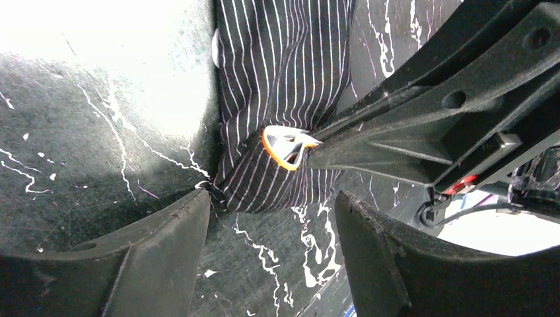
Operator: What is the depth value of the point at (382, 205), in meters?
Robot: 0.284 meters
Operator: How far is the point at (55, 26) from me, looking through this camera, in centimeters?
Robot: 9.8 centimeters
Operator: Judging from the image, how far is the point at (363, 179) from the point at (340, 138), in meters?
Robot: 0.108 meters
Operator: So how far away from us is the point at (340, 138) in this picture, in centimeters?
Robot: 15.5 centimeters
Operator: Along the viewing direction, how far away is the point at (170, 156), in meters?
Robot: 0.135 meters
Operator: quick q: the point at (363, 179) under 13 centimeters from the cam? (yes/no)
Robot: no
